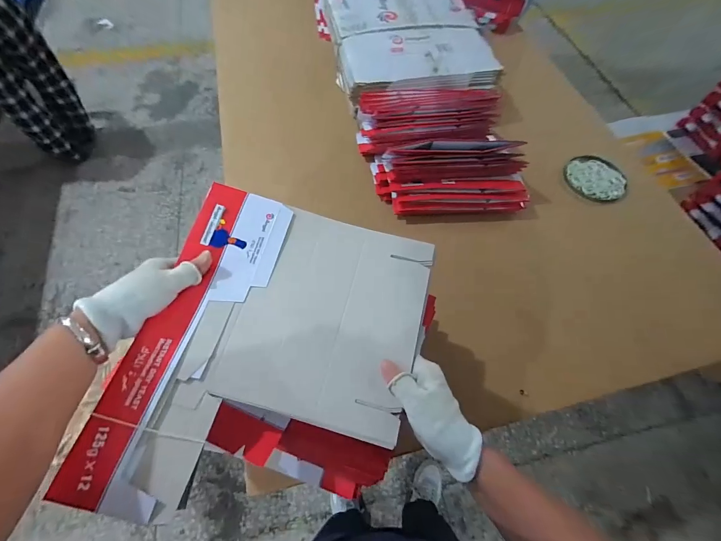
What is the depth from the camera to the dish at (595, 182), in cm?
95.0
